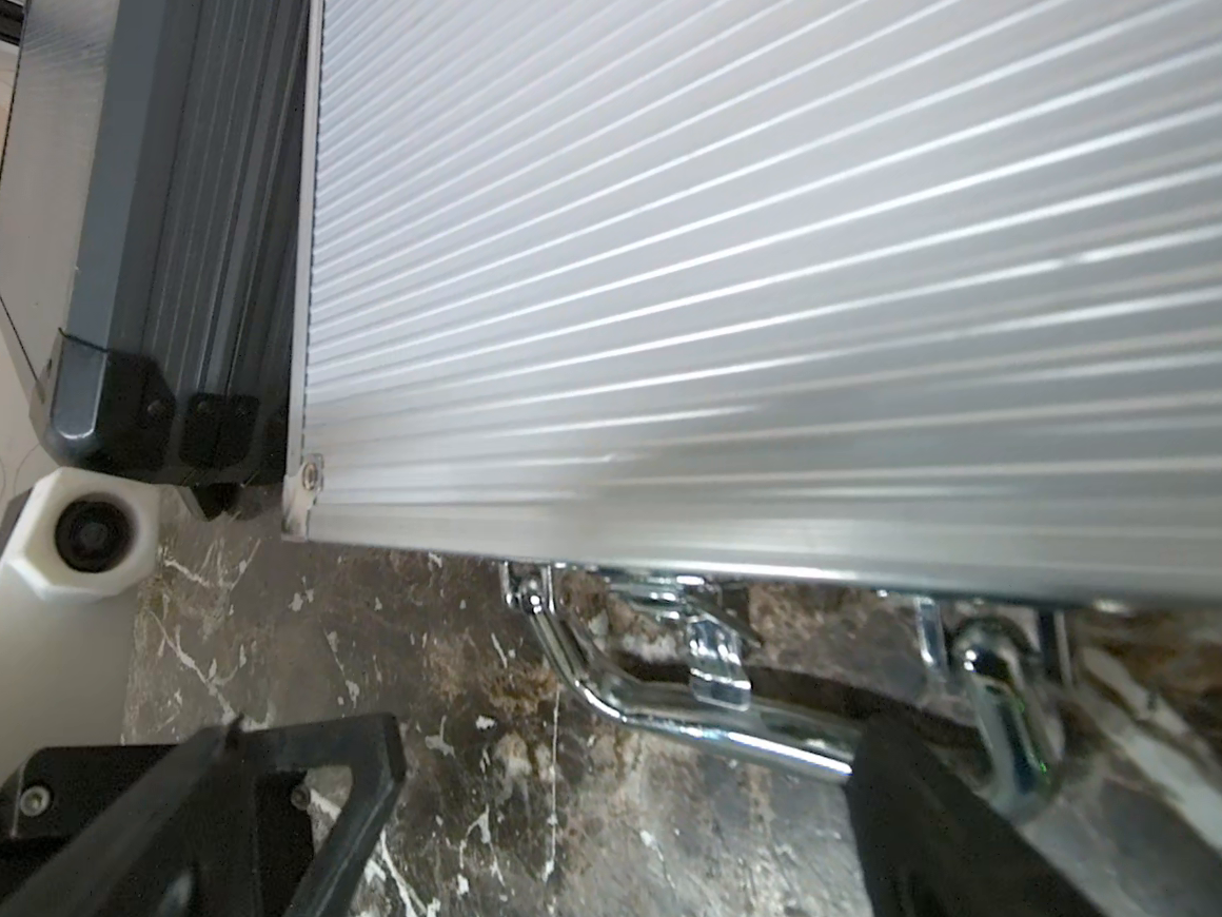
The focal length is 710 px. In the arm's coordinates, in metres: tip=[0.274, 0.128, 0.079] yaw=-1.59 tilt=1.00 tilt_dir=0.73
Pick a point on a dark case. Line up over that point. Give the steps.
Dark case: pixel (140, 250)
Going straight down, the gripper lands at: (810, 679)
Gap right in the picture ~ -0.185 m
Gap up in the picture ~ 0.109 m
Picture right, in the arm's axes = (cos(yaw), sin(yaw)) = (cos(-1.59), sin(-1.59)) = (-0.019, -1.000)
Picture up, in the arm's axes = (-sin(yaw), cos(yaw)) = (1.000, -0.019)
Move = gap right * picture right + gap up * picture up = -0.185 * (-0.019, -1.000) + 0.109 * (1.000, -0.019) = (0.113, 0.183) m
Target = tip + move = (0.274, 0.128) + (0.113, 0.183) = (0.387, 0.311) m
Distance to move = sqrt(0.113**2 + 0.183**2) = 0.215 m
Lined up before the move (within 0.02 m)? 0.215 >= 0.02, so no
